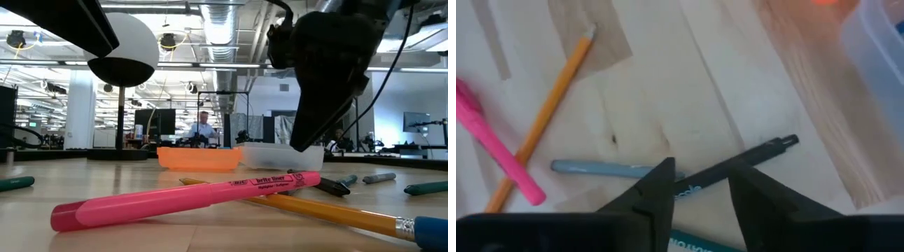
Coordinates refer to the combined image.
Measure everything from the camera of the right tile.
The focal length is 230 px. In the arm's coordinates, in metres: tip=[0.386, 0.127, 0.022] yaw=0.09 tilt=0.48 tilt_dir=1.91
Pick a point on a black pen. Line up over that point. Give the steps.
Black pen: at (758, 153)
Where the gripper would land: (704, 162)
Offset right in the image: about 0.033 m
Offset up in the image: about 0.006 m
Image right, in the arm's axes = (cos(yaw), sin(yaw)) = (cos(0.09), sin(0.09)) = (0.996, 0.090)
Image up, in the arm's axes = (-sin(yaw), cos(yaw)) = (-0.090, 0.996)
Move = offset right * image right + offset up * image up = 0.033 * (0.996, 0.090) + 0.006 * (-0.090, 0.996) = (0.032, 0.009) m
Goal = tip + move = (0.386, 0.127) + (0.032, 0.009) = (0.418, 0.136) m
Length of the move = sqrt(0.032^2 + 0.009^2) = 0.033 m
Already lined up (within 0.02 m)? 0.033 >= 0.02, so no
